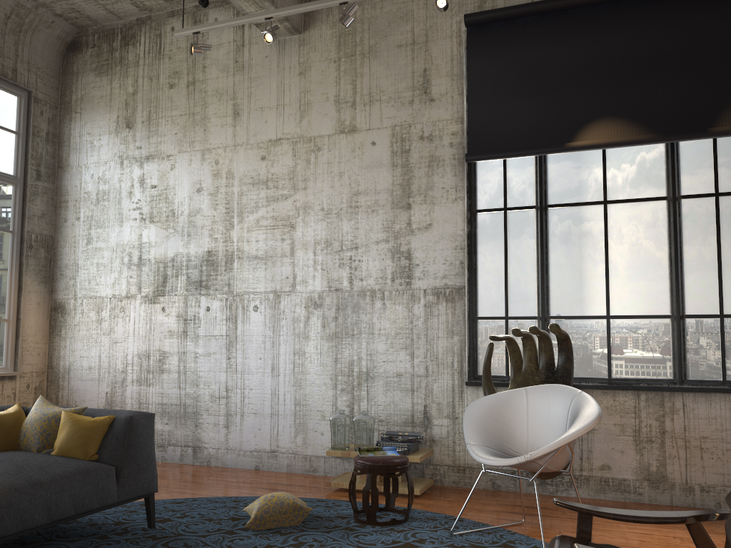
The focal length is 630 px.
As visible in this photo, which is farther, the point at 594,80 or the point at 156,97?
the point at 156,97

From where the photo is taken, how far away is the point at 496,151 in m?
5.87

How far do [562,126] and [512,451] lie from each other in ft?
9.94

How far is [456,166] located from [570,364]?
220 centimetres

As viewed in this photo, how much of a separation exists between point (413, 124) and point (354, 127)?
64 cm

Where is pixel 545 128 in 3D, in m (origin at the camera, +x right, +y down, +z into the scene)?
(1.66, -1.53, 5.83)

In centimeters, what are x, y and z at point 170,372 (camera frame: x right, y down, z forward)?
(-219, 88, 711)

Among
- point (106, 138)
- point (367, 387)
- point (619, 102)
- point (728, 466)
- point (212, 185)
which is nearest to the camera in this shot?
point (728, 466)

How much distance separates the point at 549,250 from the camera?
585cm

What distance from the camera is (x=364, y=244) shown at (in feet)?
21.0

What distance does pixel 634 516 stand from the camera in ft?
9.38

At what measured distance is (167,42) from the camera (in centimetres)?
749

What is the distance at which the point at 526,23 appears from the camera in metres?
5.96

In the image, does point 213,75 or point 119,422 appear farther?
point 213,75

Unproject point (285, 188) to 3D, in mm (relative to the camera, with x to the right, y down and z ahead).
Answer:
(-852, -1139, 6770)

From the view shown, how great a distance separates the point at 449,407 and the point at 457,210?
1885 mm

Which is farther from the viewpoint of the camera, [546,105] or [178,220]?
[178,220]

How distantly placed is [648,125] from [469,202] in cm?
168

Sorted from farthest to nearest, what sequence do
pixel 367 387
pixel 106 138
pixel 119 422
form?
pixel 106 138
pixel 367 387
pixel 119 422

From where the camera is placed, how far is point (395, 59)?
21.1 feet

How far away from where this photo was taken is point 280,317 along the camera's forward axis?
6.67 meters

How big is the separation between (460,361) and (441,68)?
9.47 ft

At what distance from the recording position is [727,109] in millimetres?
5299
